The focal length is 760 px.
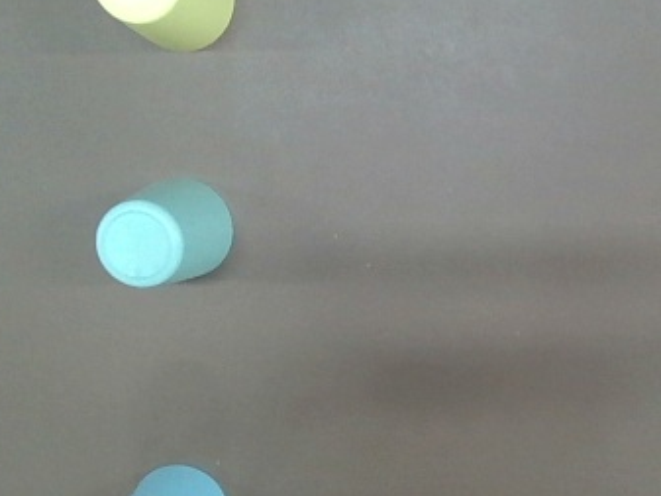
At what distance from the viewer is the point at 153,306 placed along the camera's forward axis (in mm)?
600

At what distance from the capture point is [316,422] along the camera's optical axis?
1.951 ft

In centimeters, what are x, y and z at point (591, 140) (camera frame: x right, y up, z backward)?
(18.8, 7.8, -52.9)

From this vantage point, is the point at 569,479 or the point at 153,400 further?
the point at 153,400

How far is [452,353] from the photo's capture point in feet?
1.869

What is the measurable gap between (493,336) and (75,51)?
368 mm

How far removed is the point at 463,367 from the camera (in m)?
0.570

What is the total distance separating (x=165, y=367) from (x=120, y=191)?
0.138 meters

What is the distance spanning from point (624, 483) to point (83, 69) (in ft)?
1.679

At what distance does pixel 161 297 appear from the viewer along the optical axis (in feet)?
1.960

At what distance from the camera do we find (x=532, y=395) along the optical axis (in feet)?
1.854

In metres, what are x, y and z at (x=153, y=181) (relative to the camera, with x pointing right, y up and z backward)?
(-0.127, 0.049, -0.584)

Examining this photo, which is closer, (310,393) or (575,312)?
(575,312)

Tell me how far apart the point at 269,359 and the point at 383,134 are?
0.629 feet

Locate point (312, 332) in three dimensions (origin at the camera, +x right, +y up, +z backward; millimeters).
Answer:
(-12, -64, -584)

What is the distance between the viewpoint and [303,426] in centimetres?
59.7

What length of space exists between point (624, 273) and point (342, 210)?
21.5 centimetres

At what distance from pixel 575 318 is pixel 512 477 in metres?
0.136

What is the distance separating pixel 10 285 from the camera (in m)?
0.614

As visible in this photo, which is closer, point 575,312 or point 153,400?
point 575,312

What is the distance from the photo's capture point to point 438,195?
1.812ft
